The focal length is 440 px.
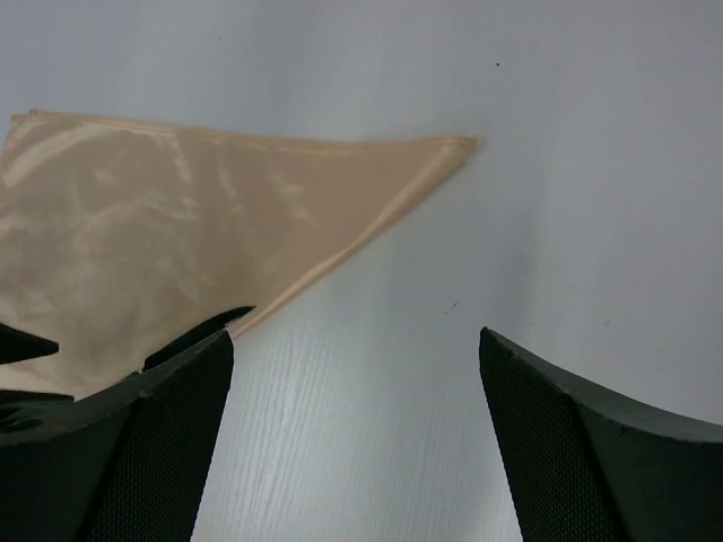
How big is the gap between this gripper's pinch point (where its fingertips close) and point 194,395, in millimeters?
56

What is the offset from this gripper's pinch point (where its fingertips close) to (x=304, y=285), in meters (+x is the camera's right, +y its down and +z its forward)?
(-0.043, -0.010, 0.211)

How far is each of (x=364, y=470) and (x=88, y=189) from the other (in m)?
0.366

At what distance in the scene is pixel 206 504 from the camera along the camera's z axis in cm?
34.8

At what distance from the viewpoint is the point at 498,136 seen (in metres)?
0.348

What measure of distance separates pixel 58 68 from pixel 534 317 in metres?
0.534

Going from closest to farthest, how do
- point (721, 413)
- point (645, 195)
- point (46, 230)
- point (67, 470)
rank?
1. point (67, 470)
2. point (721, 413)
3. point (645, 195)
4. point (46, 230)

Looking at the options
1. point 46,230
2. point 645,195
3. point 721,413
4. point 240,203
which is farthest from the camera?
point 46,230

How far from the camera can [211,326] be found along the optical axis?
0.371m

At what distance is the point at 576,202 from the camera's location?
0.326 m

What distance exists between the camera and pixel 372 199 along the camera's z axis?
0.359 m

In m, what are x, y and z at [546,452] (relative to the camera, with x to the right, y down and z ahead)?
(0.041, 0.039, 0.096)

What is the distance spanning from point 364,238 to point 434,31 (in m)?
0.191

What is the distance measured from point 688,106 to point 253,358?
0.382 m

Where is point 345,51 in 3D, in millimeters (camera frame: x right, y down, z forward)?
(-13, -197, 392)

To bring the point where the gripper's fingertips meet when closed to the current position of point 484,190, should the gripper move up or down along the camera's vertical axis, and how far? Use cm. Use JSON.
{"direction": "up", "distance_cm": 8.4}

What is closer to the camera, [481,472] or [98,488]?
[98,488]

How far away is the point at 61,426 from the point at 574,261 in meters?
0.324

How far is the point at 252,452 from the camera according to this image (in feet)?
1.138

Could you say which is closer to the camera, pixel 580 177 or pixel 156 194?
pixel 580 177

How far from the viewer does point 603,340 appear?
12.06 inches

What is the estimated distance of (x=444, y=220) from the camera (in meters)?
0.345

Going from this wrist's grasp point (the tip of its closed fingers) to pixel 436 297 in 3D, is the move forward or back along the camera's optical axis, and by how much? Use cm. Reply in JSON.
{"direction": "forward", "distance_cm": 18.8}

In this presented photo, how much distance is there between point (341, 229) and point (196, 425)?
260mm

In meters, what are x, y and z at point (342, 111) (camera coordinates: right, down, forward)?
(-0.014, -0.139, 0.381)

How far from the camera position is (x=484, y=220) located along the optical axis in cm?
33.9
